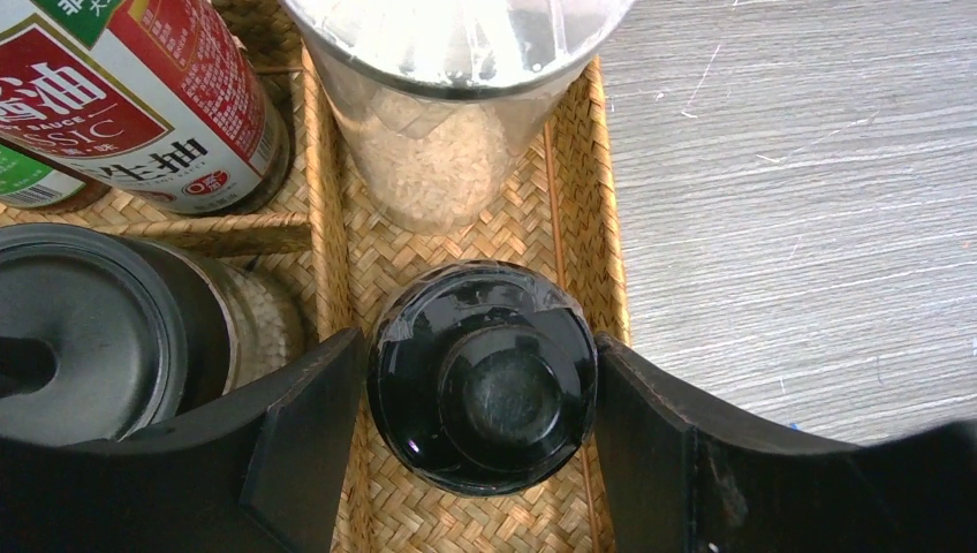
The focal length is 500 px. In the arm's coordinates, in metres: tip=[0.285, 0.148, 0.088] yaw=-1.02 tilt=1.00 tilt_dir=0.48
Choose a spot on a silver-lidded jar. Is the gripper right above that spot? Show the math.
Silver-lidded jar: pixel (449, 74)
Spot straight below the gripper: (472, 343)
Gap right in the picture ≈ -0.010 m
Gap up in the picture ≈ 0.040 m
Picture right, in the arm's axes = (cos(yaw), sin(yaw)) = (cos(-1.02), sin(-1.02)) = (0.523, -0.852)
Picture up, in the arm's axes = (-sin(yaw), cos(yaw)) = (0.852, 0.523)
Move = gap right × picture right + gap up × picture up = -0.010 × (0.523, -0.852) + 0.040 × (0.852, 0.523) = (0.029, 0.029) m
Target = tip + move = (0.285, 0.148) + (0.029, 0.029) = (0.314, 0.177) m
Distance to move = √(0.029² + 0.029²) = 0.041 m
Lined up (within 0.02 m)? 0.041 ≥ 0.02, so no
